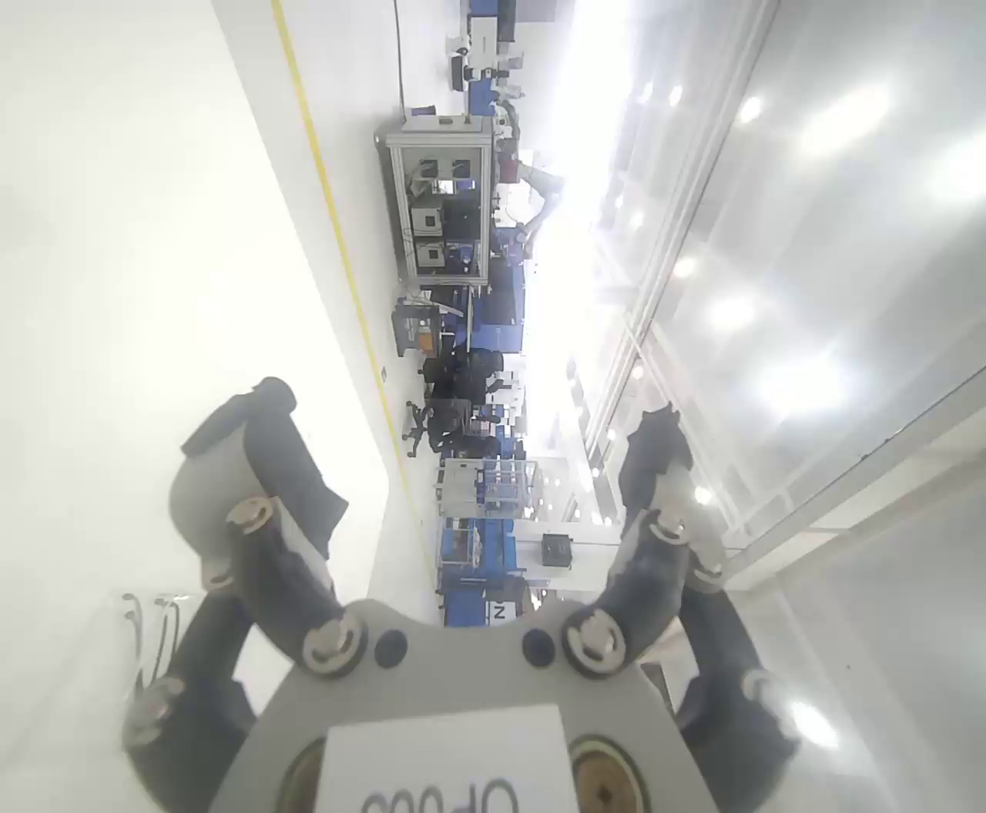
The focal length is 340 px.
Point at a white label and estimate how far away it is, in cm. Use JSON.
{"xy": [501, 761], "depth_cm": 5.2}
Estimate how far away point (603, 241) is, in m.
6.403
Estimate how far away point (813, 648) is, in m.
3.585
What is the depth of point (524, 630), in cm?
6.9
